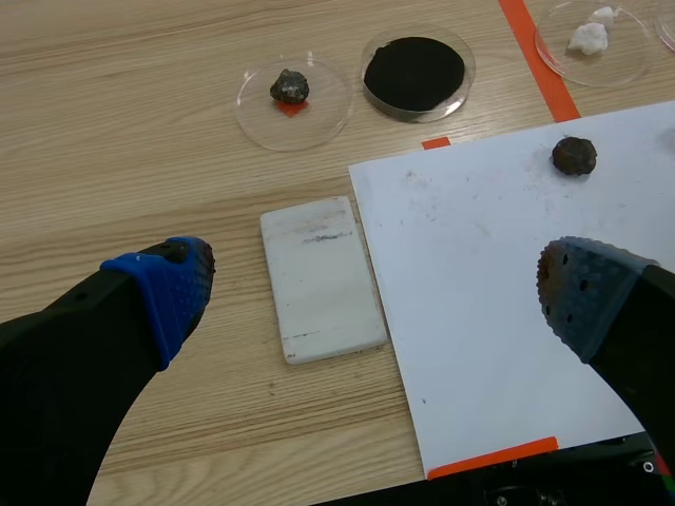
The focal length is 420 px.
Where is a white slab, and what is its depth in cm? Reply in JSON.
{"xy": [322, 276], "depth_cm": 26.3}
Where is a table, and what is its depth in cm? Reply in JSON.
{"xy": [128, 127], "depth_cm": 32.4}
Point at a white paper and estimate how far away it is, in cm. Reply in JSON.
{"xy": [475, 274], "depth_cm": 26.8}
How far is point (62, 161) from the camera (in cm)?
31.6
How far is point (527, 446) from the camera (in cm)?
23.1
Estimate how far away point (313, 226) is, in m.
0.275
